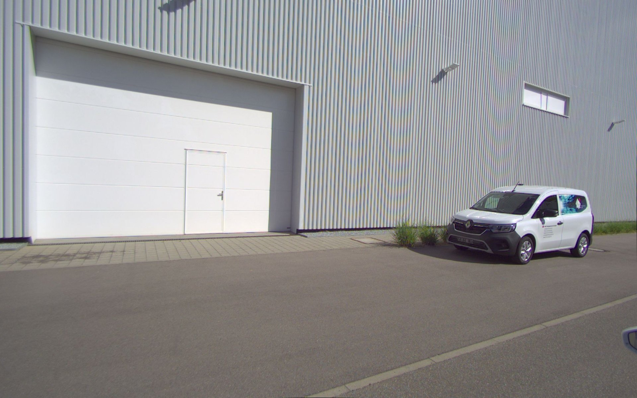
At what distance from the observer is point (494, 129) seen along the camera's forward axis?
14.6 metres

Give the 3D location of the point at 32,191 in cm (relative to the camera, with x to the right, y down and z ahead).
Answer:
(-651, -21, 738)

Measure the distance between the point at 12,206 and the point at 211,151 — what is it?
4.35m

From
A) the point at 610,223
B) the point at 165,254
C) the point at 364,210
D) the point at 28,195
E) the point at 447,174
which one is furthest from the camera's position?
the point at 610,223

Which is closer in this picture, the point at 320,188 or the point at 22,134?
the point at 22,134

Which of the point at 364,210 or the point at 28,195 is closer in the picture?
the point at 28,195

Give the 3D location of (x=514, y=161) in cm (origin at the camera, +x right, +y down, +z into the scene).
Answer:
(913, -181, 1543)

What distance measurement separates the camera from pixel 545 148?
16683 millimetres

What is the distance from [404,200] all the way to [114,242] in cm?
917

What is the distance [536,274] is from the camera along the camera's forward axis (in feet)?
21.3

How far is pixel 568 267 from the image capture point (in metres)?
7.30

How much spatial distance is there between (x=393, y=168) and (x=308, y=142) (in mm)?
3527

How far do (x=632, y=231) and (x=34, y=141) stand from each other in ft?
74.7

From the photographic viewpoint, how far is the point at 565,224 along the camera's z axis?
332 inches

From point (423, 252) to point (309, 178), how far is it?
402cm

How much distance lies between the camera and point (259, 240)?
329 inches

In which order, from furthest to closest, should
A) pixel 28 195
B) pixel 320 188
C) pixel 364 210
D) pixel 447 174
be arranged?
pixel 447 174 → pixel 364 210 → pixel 320 188 → pixel 28 195

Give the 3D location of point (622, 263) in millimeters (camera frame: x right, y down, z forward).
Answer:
(7420, 1462, 8039)

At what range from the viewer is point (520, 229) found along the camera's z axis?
24.3ft

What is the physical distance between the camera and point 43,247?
672cm

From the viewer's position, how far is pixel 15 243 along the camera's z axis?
6.75 m

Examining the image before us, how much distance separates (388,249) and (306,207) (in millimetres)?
3097

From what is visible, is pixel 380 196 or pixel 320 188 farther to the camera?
pixel 380 196
